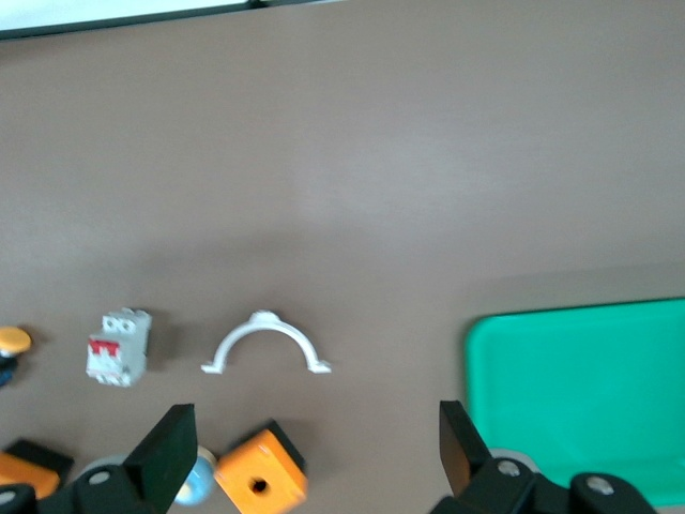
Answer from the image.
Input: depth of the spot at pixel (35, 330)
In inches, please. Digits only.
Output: 20
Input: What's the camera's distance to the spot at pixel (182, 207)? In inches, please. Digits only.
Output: 20
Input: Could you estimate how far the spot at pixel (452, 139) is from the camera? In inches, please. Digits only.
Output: 19
